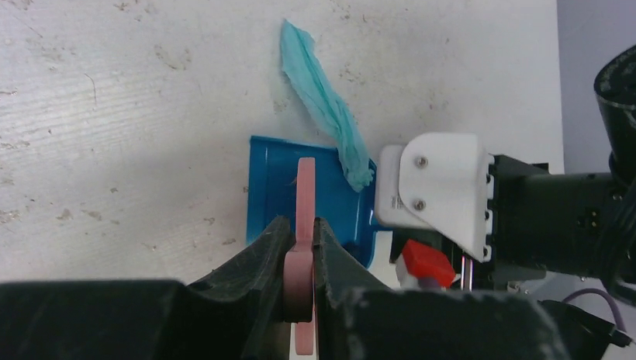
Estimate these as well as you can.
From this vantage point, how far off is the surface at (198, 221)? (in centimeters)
Estimated at 26.0 centimeters.

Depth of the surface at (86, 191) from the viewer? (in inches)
Estimated at 8.8 inches.

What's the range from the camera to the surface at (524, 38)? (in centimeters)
43.2 centimeters.

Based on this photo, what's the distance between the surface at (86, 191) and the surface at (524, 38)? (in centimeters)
About 50.7 centimeters, straight-line.

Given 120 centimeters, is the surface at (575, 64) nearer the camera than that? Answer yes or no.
yes

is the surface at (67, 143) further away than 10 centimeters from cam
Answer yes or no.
yes

